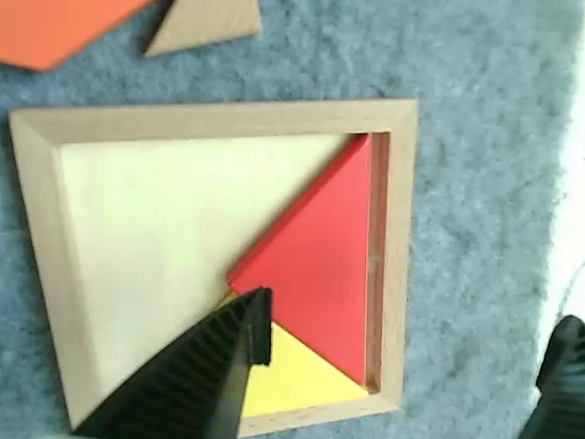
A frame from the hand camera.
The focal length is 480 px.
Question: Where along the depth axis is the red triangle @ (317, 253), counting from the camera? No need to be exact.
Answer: It's 16 cm away.

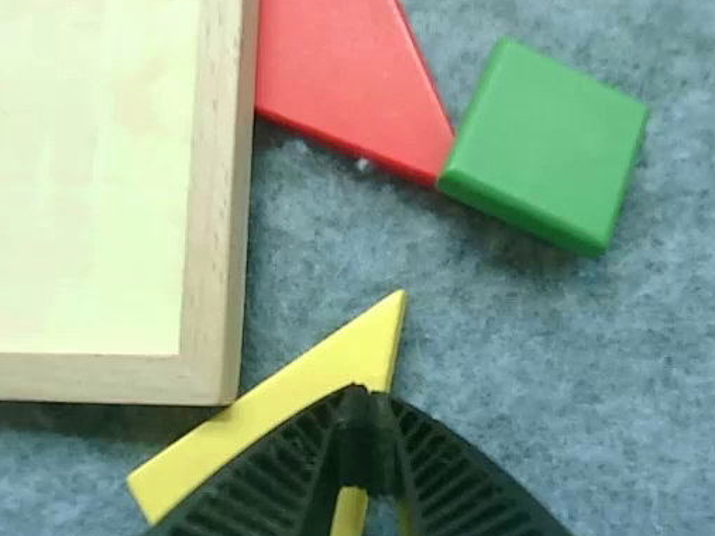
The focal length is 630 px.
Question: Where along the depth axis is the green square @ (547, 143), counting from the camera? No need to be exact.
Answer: It's 12 cm away.

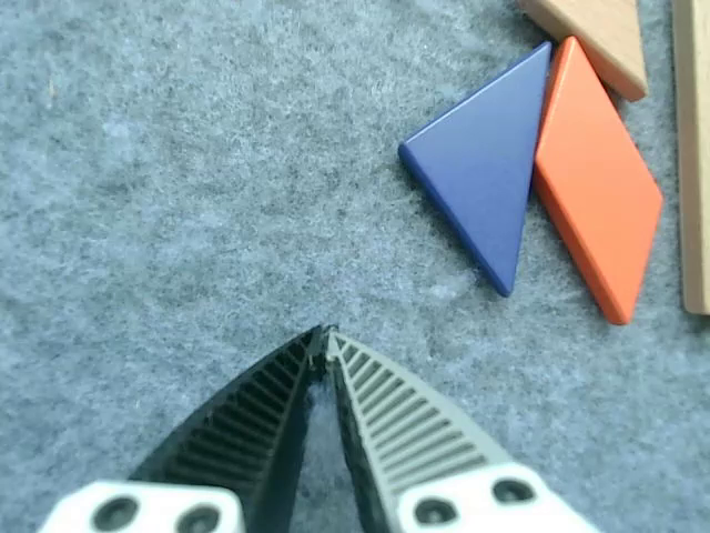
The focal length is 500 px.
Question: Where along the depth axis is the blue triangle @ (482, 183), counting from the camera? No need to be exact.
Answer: It's 12 cm away.

